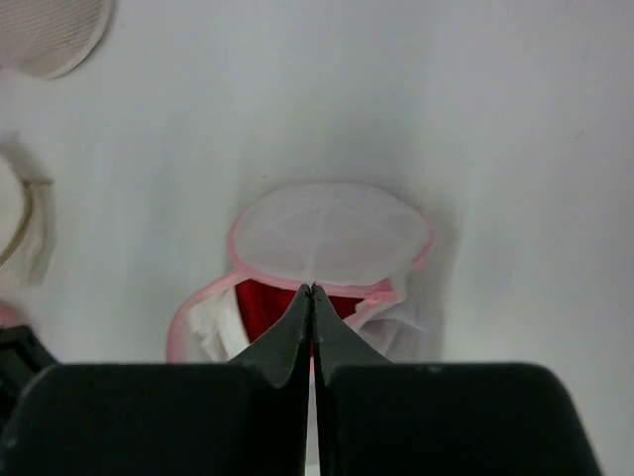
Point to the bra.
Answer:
[263,307]

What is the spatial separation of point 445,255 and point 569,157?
130mm

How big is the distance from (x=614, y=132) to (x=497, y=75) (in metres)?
0.10

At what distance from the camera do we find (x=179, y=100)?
0.42 m

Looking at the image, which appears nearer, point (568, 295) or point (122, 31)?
point (568, 295)

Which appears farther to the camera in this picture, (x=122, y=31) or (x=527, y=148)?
(x=122, y=31)

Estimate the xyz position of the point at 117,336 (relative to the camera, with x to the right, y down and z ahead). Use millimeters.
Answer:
(-217, 107, 422)

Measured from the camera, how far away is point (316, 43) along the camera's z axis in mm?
387

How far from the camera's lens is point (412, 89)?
1.178 ft

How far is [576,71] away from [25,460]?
1.363 feet

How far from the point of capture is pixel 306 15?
392mm

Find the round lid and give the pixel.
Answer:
[332,233]

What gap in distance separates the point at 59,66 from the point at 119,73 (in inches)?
2.92

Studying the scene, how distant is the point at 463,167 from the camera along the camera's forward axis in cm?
34.3

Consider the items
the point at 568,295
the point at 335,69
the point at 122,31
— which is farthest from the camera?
the point at 122,31

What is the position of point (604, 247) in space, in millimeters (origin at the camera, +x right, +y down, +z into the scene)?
(235, 7, 311)

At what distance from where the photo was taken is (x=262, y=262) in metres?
0.28

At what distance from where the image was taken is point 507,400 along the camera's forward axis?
32mm

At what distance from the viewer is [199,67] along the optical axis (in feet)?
1.38
